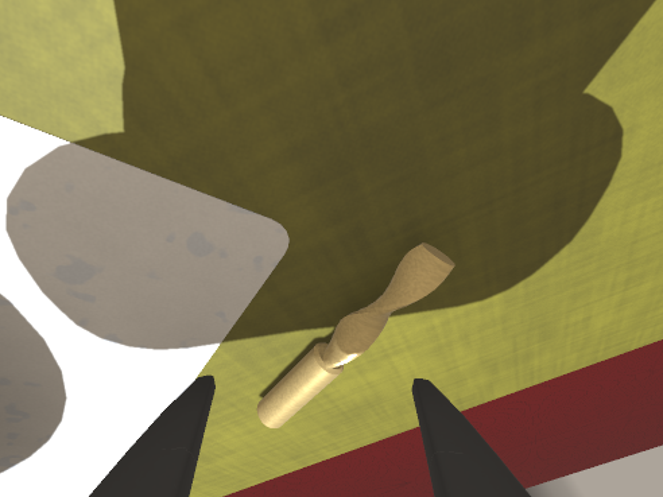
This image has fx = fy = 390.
viewer distance to the surface at (x=638, y=294): 0.152m
range to the surface at (x=522, y=418): 2.279m
farther from viewpoint the surface at (x=648, y=53) vs the surface at (x=205, y=348): the surface at (x=205, y=348)
measured distance the surface at (x=522, y=418) to the surface at (x=638, y=294): 2.541m
distance camera to the surface at (x=561, y=51): 0.081m
true distance the surface at (x=423, y=143) to the surface at (x=561, y=51): 0.030m
the surface at (x=406, y=170) z-depth: 0.091m
